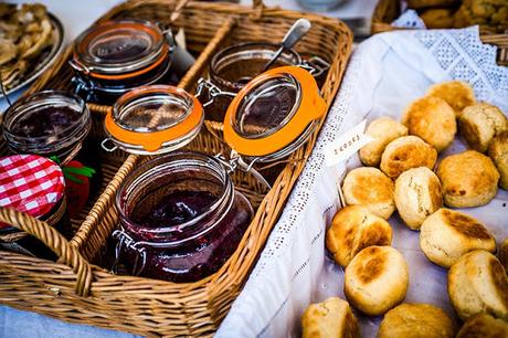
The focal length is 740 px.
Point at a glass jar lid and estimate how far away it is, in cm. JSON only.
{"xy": [274, 113], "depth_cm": 65.7}
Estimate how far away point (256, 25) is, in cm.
82.3
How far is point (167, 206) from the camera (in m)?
0.621
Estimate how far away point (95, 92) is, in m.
0.744
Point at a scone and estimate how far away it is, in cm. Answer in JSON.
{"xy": [453, 236], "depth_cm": 61.3}
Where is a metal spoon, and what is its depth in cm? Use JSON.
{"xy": [284, 44], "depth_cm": 75.1}
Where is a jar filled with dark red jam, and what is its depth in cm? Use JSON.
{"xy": [179, 218], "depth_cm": 60.5}
